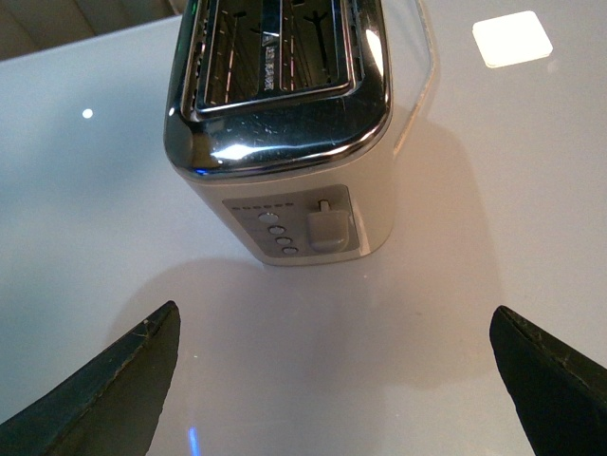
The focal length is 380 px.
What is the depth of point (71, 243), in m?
0.468
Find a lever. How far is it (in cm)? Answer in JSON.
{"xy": [327, 228], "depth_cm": 25.4}
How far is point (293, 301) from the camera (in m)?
0.373
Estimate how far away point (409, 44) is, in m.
0.492
